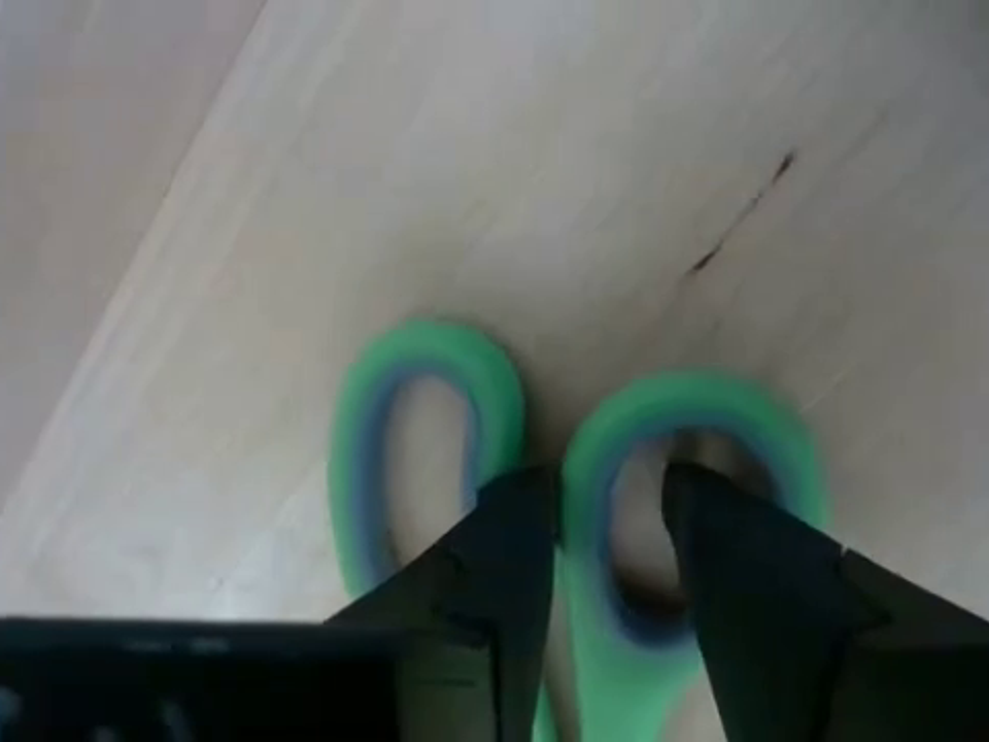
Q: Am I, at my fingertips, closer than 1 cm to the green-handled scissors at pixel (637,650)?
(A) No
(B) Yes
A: A
